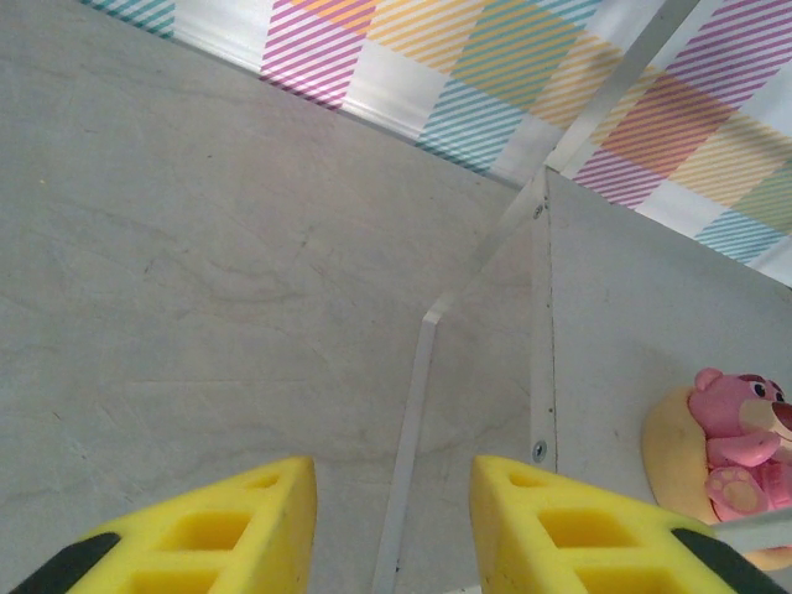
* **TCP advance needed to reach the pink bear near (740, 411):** 6 centimetres
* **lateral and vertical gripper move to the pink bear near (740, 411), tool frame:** right: 11 centimetres; down: 3 centimetres
